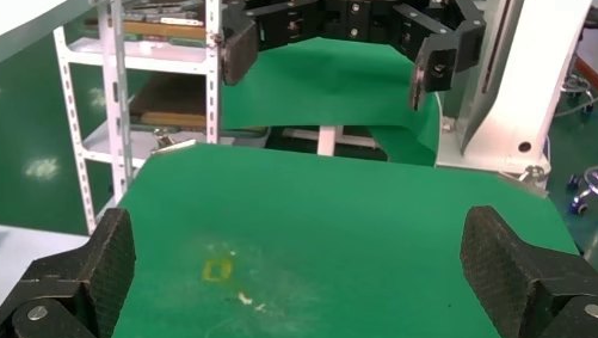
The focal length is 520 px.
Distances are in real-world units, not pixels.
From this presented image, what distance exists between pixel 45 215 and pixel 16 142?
0.600m

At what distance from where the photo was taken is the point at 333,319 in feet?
1.738

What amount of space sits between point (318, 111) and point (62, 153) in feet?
4.601

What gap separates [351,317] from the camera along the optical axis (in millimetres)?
535

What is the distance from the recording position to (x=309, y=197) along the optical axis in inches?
27.97

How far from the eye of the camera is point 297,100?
4.457 feet

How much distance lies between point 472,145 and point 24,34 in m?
1.749

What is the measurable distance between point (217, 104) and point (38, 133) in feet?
4.551

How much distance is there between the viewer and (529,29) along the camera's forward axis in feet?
5.676

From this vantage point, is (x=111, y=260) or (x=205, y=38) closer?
(x=111, y=260)

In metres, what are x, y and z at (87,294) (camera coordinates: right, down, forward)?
(-0.049, 0.029, 0.115)

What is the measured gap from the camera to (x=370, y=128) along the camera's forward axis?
4.797ft

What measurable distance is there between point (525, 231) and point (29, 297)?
0.684 m

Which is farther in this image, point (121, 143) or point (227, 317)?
point (121, 143)

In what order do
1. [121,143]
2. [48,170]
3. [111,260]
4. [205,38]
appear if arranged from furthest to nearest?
1. [48,170]
2. [205,38]
3. [121,143]
4. [111,260]

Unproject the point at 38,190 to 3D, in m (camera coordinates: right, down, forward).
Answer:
(-1.044, 0.085, 2.004)

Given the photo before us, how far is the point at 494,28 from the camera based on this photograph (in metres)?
1.792

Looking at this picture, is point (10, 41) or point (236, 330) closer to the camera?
point (10, 41)

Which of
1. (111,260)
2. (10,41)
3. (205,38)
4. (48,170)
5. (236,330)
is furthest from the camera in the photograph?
(48,170)

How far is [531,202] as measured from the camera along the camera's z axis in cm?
75.3

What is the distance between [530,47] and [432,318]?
145.8cm

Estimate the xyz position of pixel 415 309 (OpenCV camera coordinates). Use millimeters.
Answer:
(123, 149, 554)

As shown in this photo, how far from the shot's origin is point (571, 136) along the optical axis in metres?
2.862
